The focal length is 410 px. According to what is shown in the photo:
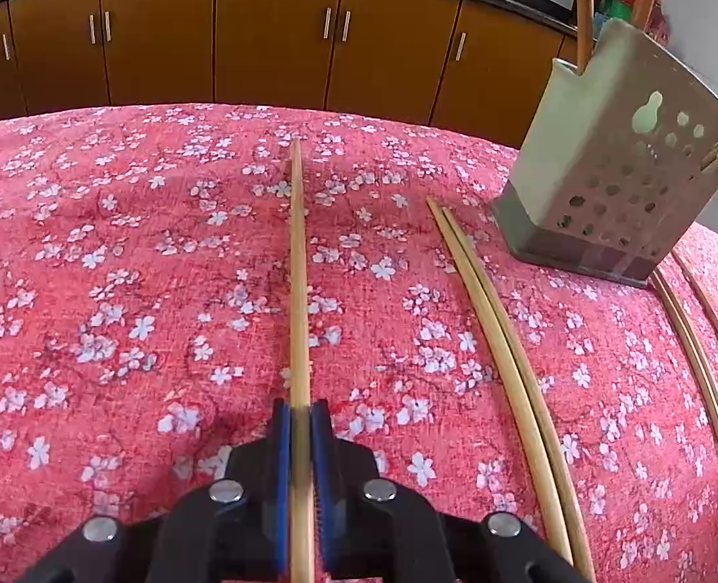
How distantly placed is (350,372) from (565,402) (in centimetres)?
9.8

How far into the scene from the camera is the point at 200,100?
1203 millimetres

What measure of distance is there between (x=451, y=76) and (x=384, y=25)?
11.76 inches

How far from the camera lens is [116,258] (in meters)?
0.15

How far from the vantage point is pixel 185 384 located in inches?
4.92

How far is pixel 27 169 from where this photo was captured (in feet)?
0.61

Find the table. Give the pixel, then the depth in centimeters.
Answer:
(35, 314), 12.6 centimeters

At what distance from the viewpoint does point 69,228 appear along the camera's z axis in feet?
0.52

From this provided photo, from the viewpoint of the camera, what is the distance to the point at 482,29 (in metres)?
1.12

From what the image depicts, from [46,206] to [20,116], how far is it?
1.56 metres

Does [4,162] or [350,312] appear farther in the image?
[4,162]

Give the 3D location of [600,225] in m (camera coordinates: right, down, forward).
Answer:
(0.142, -0.040, 0.204)

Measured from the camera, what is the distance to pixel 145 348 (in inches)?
5.14

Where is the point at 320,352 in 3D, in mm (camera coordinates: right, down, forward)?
(-14, 22, 147)

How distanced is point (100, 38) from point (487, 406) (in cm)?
148.2

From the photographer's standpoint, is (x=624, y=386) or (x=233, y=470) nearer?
(x=233, y=470)

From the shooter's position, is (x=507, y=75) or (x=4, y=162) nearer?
(x=4, y=162)

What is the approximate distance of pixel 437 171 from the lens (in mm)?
259
